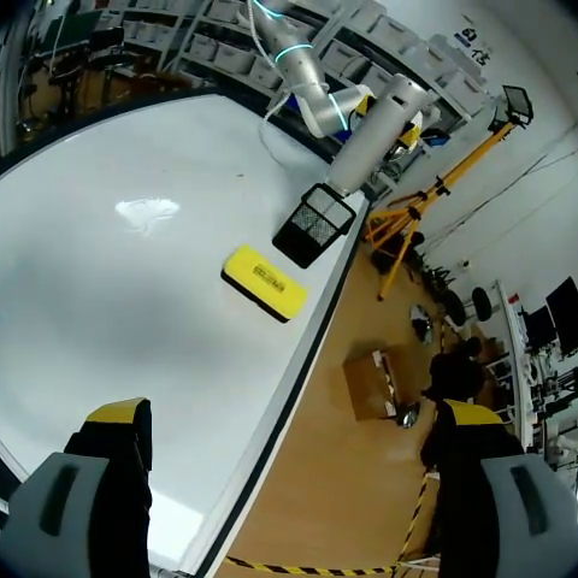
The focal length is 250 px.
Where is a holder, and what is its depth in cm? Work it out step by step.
Location: (314, 225)
Opposite edges: (294, 209), (333, 241)
Apparent size = sqrt((333 - 294)**2 + (241 - 209)**2) = 50 px
Real size ~ 7.1 cm
Distance = focal length * real size / apparent size = 250 * 7.1 / 50 = 35.5 cm
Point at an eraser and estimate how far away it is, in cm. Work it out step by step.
Location: (265, 282)
Opposite edges: (229, 256), (300, 311)
Apparent size = sqrt((300 - 229)**2 + (311 - 256)**2) = 90 px
Real size ~ 11.2 cm
Distance = focal length * real size / apparent size = 250 * 11.2 / 90 = 31.1 cm
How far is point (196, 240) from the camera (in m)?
0.320
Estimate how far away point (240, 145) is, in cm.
48.8
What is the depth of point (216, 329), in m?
0.279
